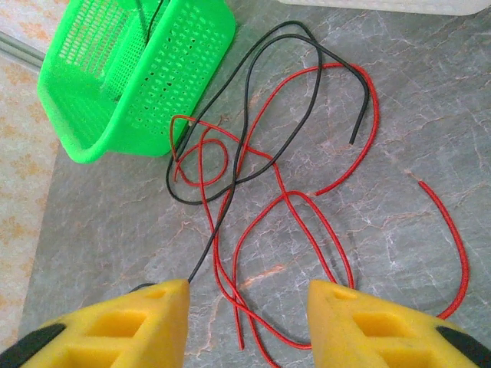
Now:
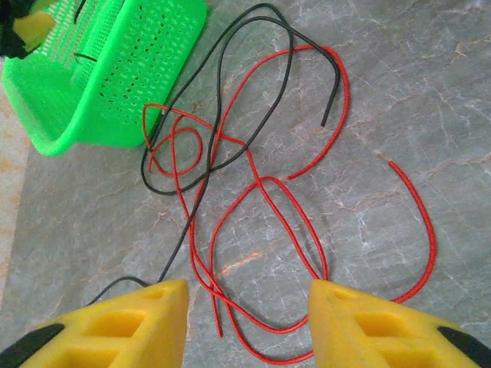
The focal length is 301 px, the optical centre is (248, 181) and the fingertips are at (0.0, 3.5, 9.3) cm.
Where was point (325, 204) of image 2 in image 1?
[352, 221]
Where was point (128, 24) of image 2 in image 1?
[162, 39]
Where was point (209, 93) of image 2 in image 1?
[236, 106]
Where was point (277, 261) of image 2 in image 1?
[301, 275]
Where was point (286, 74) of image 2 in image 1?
[315, 91]
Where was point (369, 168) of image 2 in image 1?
[398, 187]
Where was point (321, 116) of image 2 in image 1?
[349, 133]
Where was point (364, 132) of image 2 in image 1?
[394, 151]
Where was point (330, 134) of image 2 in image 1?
[358, 151]
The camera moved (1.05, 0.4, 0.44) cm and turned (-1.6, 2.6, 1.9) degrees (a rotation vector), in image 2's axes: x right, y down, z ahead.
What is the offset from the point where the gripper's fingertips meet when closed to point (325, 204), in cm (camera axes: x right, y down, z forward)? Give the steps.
Match in image 1: (352, 221)
Lens distortion: small
Corrected for the turn = (352, 221) rotated by (1.6, -2.6, -1.9) degrees = (338, 209)
Parallax in x = 338 − 325 = 13 px
Pixels from centre = 338 − 248 = 90 px
Depth = (focal length × move right − pixels from centre × move ahead) / parallax = (301 × 1.05 − 90 × 0.44) / 13 = (316.05 − 39.6) / 13 = 276.45 / 13 = 21.3 cm
Right of the camera = (x − centre x) × depth / focal length = (325 − 248) × 21.3 / 301 = 5.4 cm
Down from the camera = (y − centre y) × depth / focal length = (204 − 181) × 21.3 / 301 = 1.6 cm
Offset = (right, down, depth) − fingertips = (5.4, 1.6, 21.3) − (0.0, 3.5, 9.3) = (5.4, -1.9, 12.0) cm
Between the fingers? no
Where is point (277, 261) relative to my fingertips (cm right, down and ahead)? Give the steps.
Match in image 1: (301, 275)
Lens distortion: small
Corrected for the turn = (301, 275) rotated by (1.6, -2.6, -1.9) degrees = (290, 264)
Parallax in x = 290 − 277 = 13 px
Pixels from centre = 290 − 248 = 42 px
Depth = (focal length × move right − pixels from centre × move ahead) / parallax = (301 × 1.05 − 42 × 0.44) / 13 = (316.05 − 18.48) / 13 = 297.57 / 13 = 22.9 cm
Right of the camera = (x − centre x) × depth / focal length = (277 − 248) × 22.9 / 301 = 2.2 cm
Down from the camera = (y − centre y) × depth / focal length = (261 − 181) × 22.9 / 301 = 6.1 cm
Offset = (right, down, depth) − fingertips = (2.2, 6.1, 22.9) − (0.0, 3.5, 9.3) = (2.2, 2.6, 13.6) cm
Between the fingers? no
